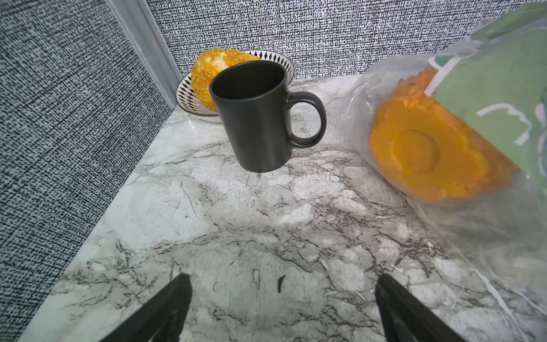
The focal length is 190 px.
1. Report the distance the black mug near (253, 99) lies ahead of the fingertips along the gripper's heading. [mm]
About 125 millimeters
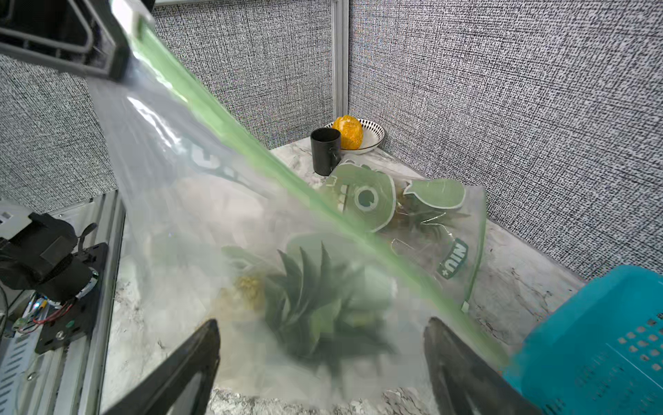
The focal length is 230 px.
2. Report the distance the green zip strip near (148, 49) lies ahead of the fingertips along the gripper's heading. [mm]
About 44 millimeters
